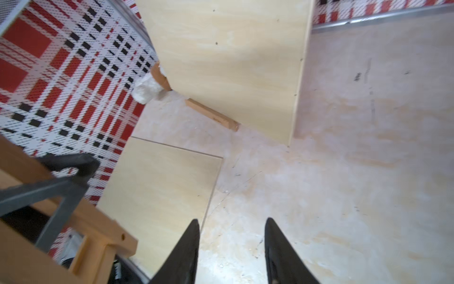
Distance, please: fingertips to the loose wooden strip.
A) 35.2 cm
B) 68.6 cm
A
